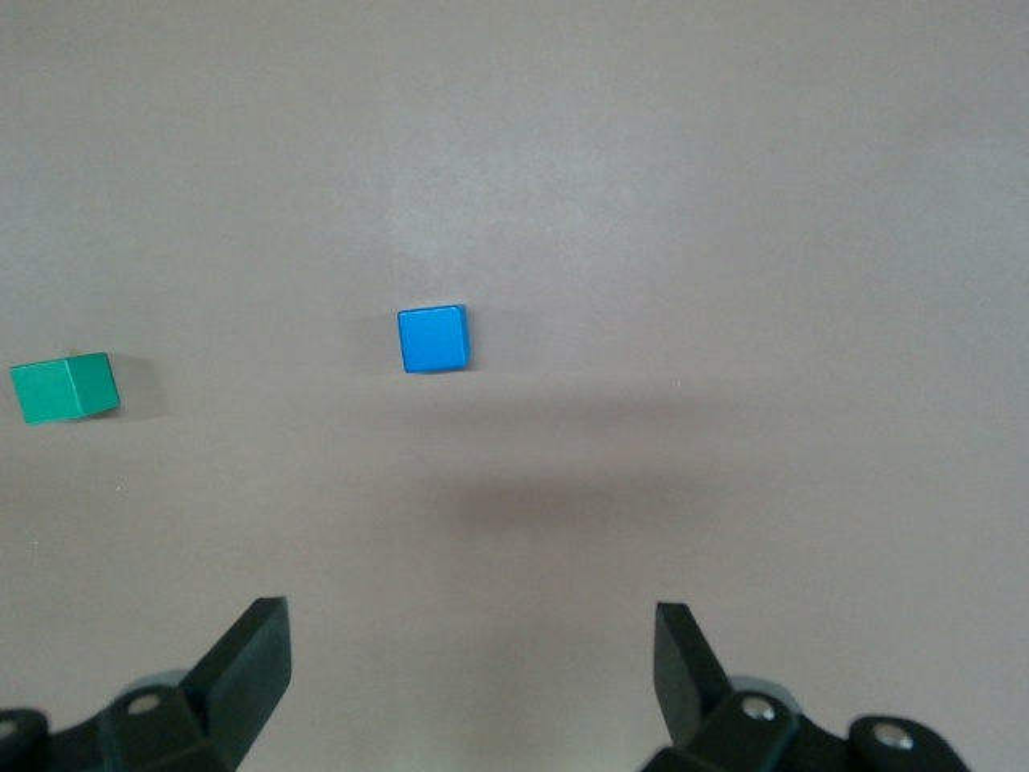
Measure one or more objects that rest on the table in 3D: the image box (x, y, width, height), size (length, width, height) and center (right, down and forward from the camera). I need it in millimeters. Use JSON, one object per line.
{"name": "green cube", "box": [11, 352, 110, 73], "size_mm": [56, 49, 49], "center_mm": [-377, 1, 529]}

